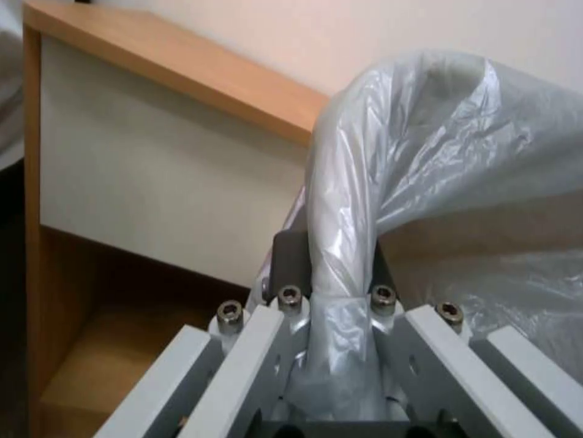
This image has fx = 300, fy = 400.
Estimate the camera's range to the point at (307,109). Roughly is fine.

36cm

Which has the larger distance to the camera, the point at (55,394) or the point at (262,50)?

The point at (262,50)

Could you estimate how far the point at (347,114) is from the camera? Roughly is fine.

12cm

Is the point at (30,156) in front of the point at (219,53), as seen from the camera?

Yep

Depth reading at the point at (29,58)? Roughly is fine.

24cm

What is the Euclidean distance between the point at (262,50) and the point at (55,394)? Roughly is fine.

52cm

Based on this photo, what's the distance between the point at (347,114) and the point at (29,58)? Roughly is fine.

28cm

